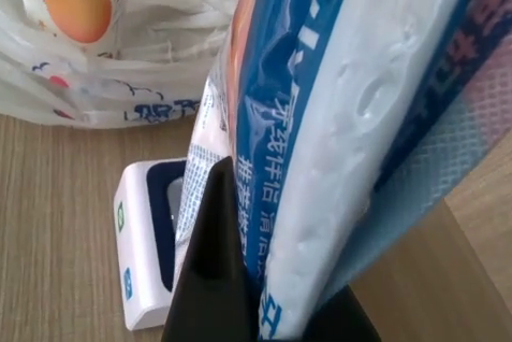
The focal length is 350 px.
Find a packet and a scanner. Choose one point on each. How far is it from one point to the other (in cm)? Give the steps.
Packet: pixel (331, 161), depth ≈ 5.0 cm
Scanner: pixel (150, 253), depth ≈ 19.6 cm
Offset across the image ≈ 6.4 cm
Depth offset = 19.6 − 5.0 = 14.6 cm
Distance = √(offset across the image² + depth offset²) = √(6.4² + 14.6²) = 15.9 cm
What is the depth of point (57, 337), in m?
0.204
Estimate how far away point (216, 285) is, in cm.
7.7
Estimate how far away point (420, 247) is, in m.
0.345
